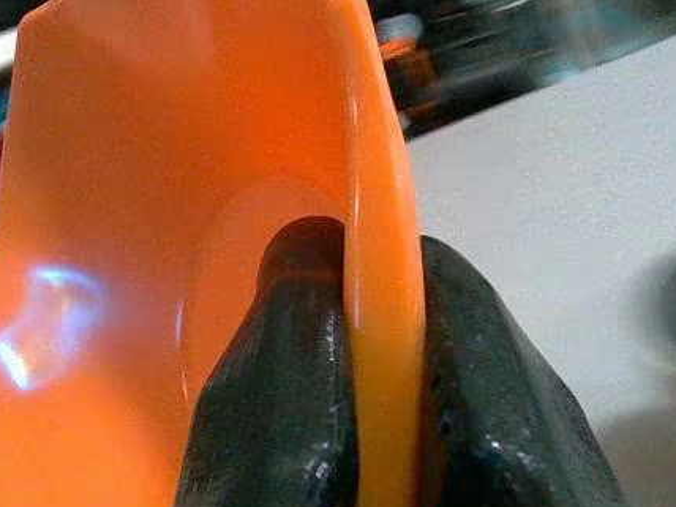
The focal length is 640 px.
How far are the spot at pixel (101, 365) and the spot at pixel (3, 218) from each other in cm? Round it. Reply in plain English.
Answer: As the crow flies, the spot at pixel (101, 365) to the spot at pixel (3, 218) is 5 centimetres.
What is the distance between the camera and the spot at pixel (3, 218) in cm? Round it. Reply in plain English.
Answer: The camera is separated from the spot at pixel (3, 218) by 19 centimetres.
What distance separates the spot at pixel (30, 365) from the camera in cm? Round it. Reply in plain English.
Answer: Looking through the camera, the spot at pixel (30, 365) is about 19 centimetres away.
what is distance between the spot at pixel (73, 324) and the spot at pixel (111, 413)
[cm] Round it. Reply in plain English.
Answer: The distance from the spot at pixel (73, 324) to the spot at pixel (111, 413) is 3 centimetres.
